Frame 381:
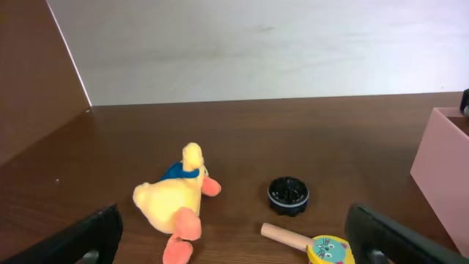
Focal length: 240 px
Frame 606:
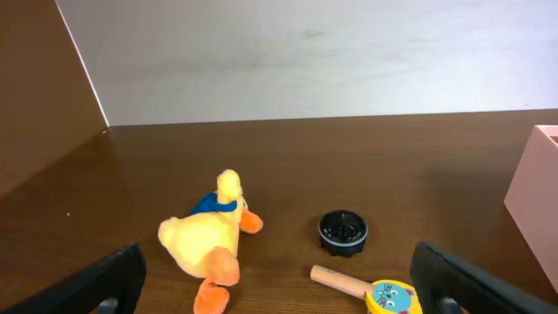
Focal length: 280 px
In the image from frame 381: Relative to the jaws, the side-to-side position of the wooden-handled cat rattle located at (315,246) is 8.2 cm to the right.
